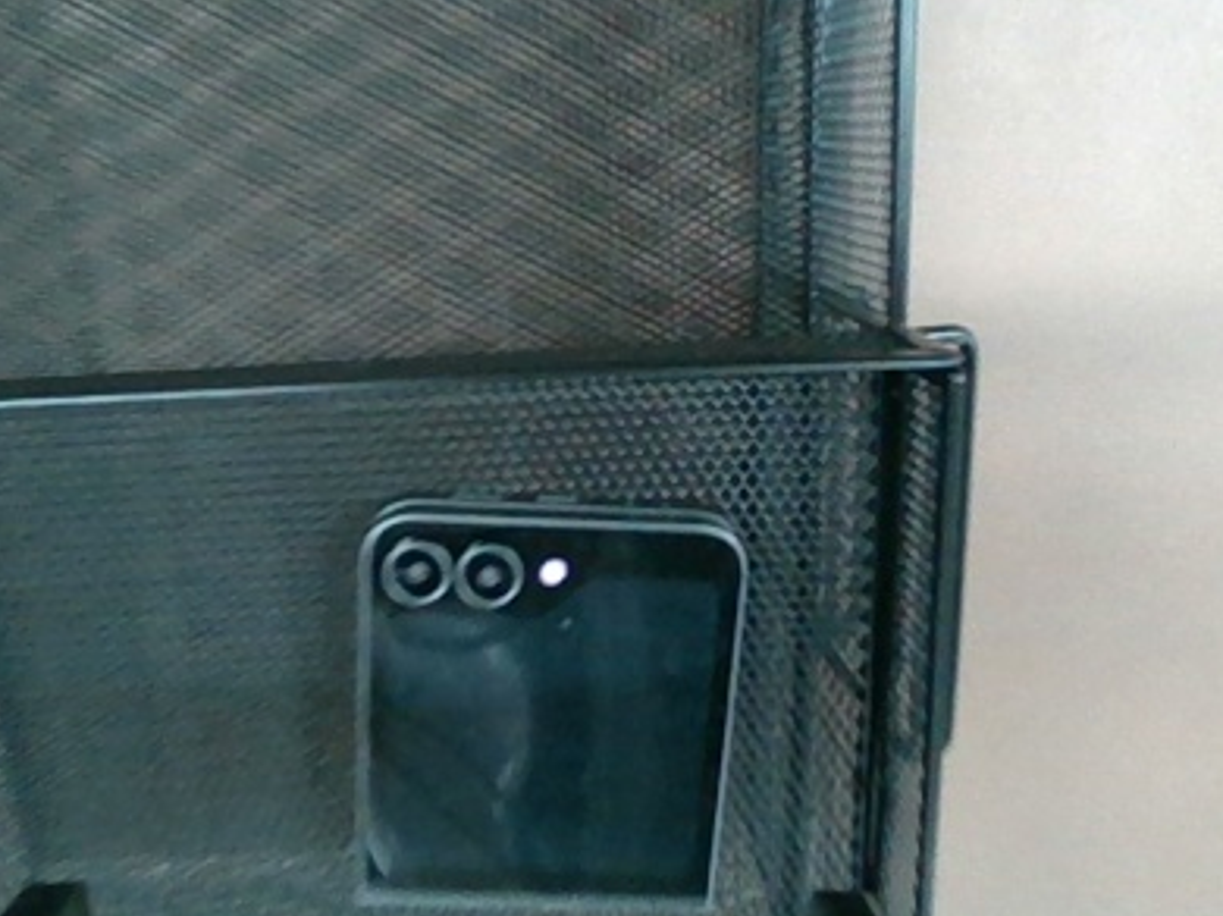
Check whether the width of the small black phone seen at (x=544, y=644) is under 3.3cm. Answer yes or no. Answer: No
